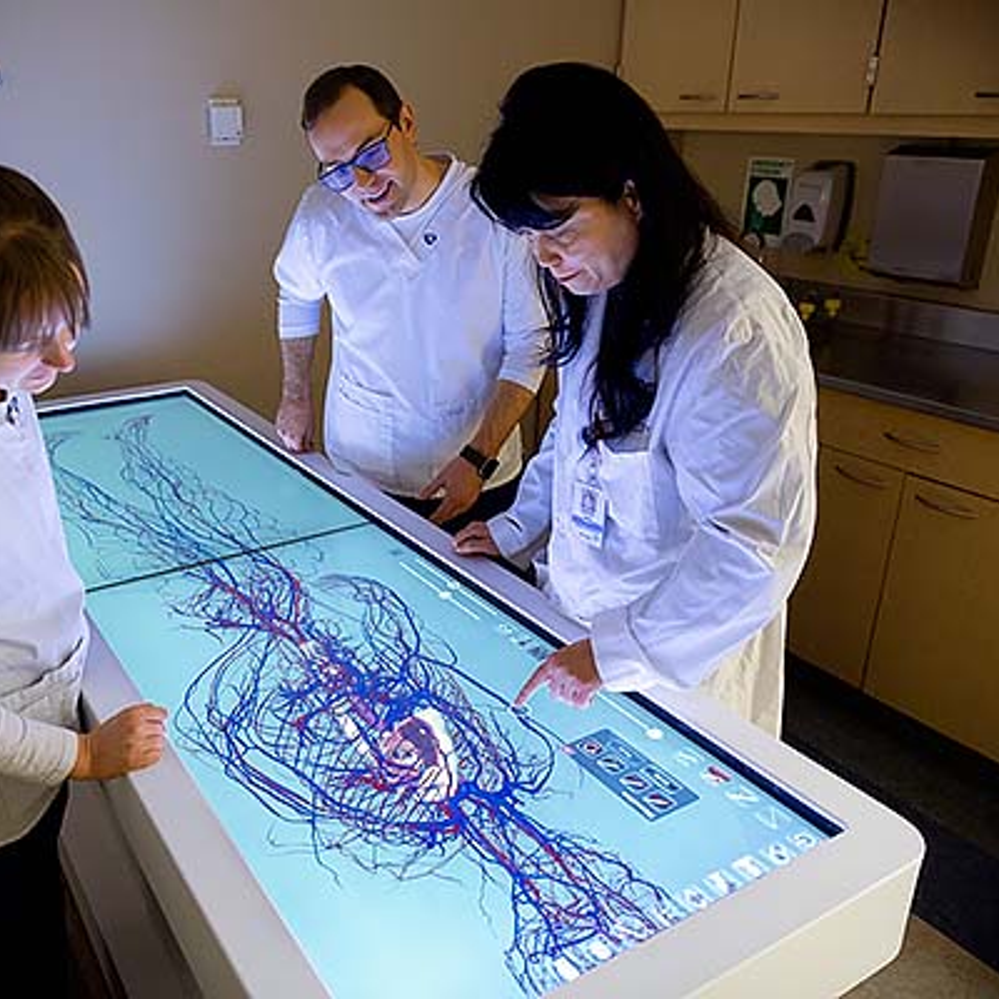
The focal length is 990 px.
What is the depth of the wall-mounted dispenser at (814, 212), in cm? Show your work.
Endpoints: (822, 160), (822, 252)
True size ≈ 25.3 cm
Size in pixels = 252 - 160 = 92 px
Depth = focal length · true size / size in pixels = 990 · 25.3 / 92 = 272.2 cm
